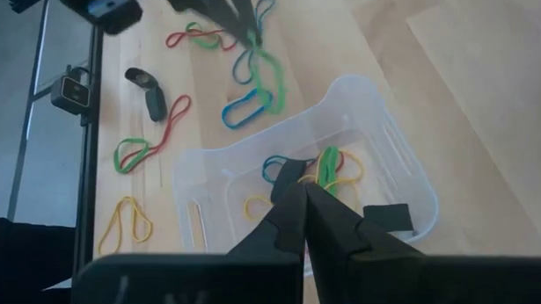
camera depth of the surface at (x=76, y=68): 49.3 cm.
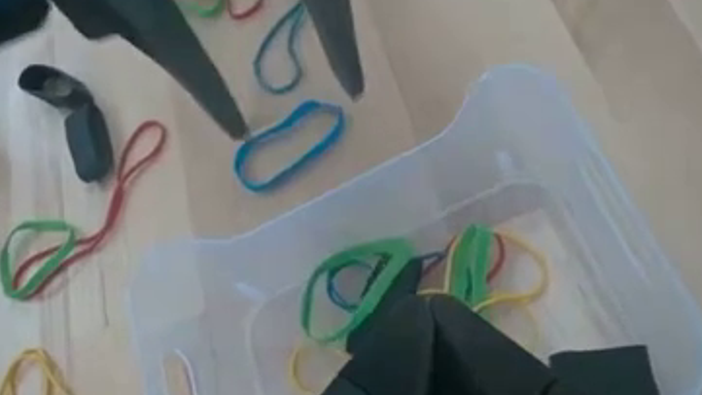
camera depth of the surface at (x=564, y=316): 27.6 cm.
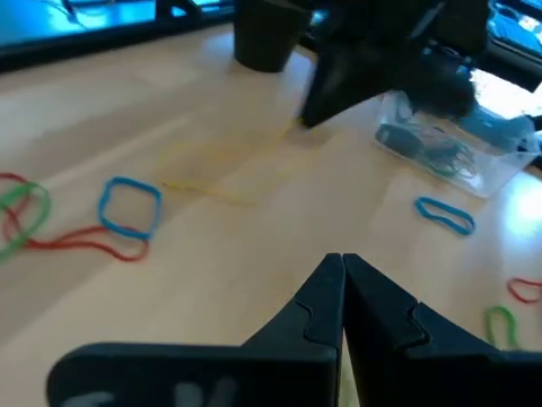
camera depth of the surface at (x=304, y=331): 6.1 cm.
